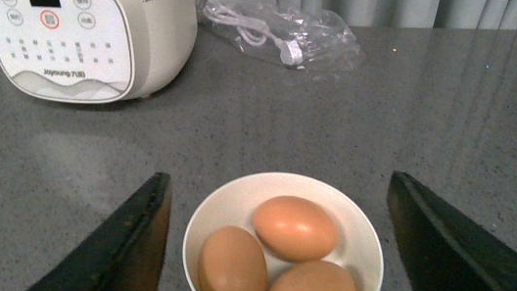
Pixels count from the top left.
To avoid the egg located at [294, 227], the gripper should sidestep left.
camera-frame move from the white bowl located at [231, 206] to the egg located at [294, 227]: 4.1cm right, 0.9cm down and 2.0cm back
